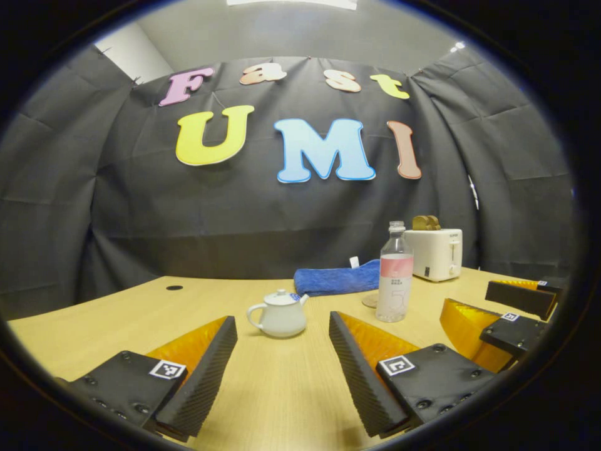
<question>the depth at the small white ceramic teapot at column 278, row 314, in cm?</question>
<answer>30.0 centimeters</answer>
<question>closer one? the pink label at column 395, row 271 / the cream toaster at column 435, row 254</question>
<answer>the pink label</answer>
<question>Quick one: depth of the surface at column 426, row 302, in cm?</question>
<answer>38.1 centimeters</answer>
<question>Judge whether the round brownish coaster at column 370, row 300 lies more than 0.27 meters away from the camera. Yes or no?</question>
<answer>yes</answer>
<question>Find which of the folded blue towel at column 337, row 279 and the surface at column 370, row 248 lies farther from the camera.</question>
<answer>the surface at column 370, row 248</answer>
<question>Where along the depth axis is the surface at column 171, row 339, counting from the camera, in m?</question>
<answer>0.249 meters</answer>
